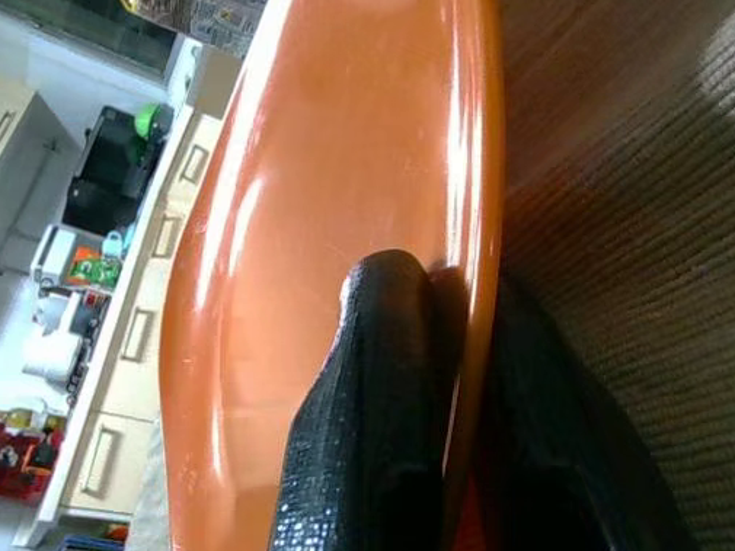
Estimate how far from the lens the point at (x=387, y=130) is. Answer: about 5.1 inches
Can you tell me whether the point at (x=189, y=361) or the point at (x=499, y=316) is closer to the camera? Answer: the point at (x=499, y=316)
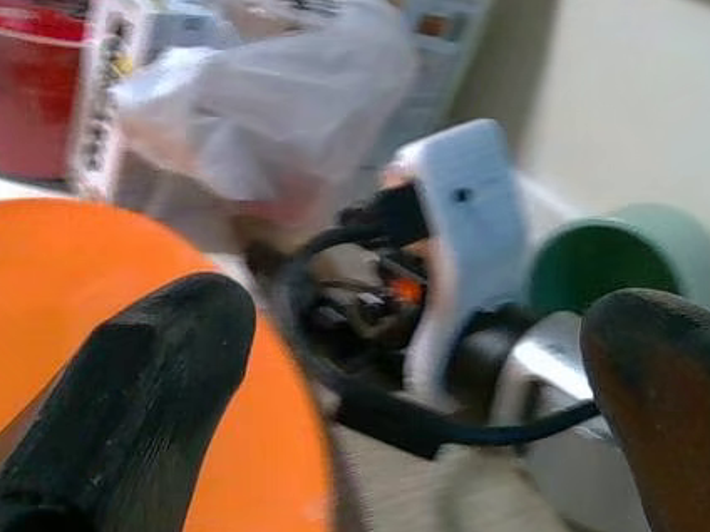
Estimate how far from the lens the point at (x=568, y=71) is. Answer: about 17.1 inches
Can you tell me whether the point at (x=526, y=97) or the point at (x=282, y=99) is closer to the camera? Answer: the point at (x=282, y=99)
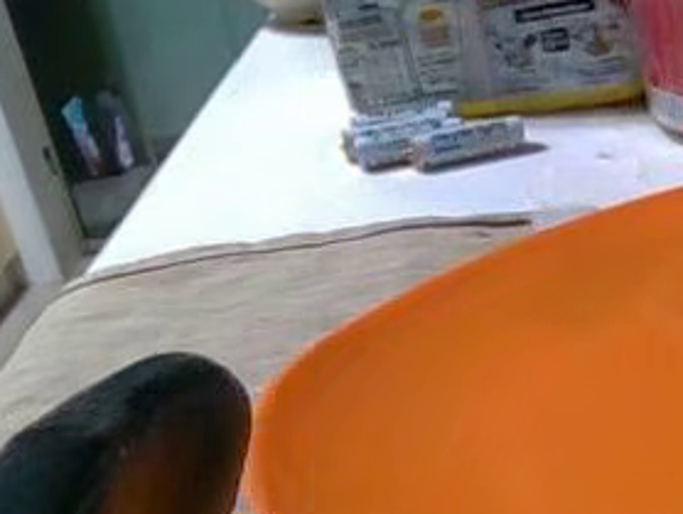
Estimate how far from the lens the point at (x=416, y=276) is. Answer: about 12.1 inches
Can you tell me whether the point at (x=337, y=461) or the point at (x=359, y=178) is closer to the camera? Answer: the point at (x=337, y=461)
